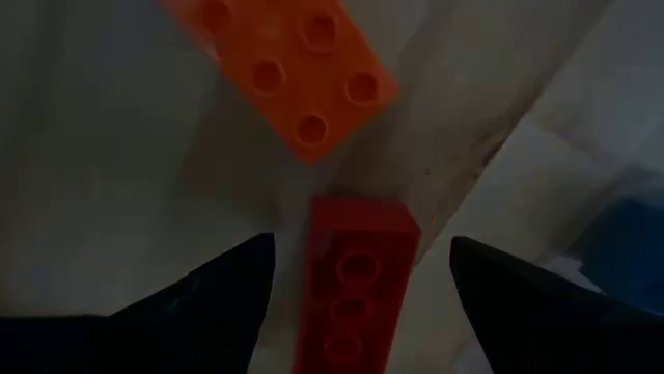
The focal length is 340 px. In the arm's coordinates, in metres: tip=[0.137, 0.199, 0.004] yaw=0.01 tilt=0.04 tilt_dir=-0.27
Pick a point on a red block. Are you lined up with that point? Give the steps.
Red block: pixel (365, 230)
Spot straight below the gripper: (367, 246)
Error right in the picture: about -0.003 m
Error up in the picture: about 0.012 m
Picture right, in the arm's axes = (cos(yaw), sin(yaw)) = (cos(0.01), sin(0.01)) = (1.000, 0.010)
Picture up, in the arm's axes = (-sin(yaw), cos(yaw)) = (-0.010, 1.000)
Move = error right * picture right + error up * picture up = -0.003 * (1.000, 0.010) + 0.012 * (-0.010, 1.000) = (-0.003, 0.012) m
Goal = tip + move = (0.137, 0.199) + (-0.003, 0.012) = (0.134, 0.211) m
Length of the move = sqrt((-0.003)^2 + 0.012^2) = 0.012 m
Lined up (within 0.02 m)? 0.012 < 0.02, so yes
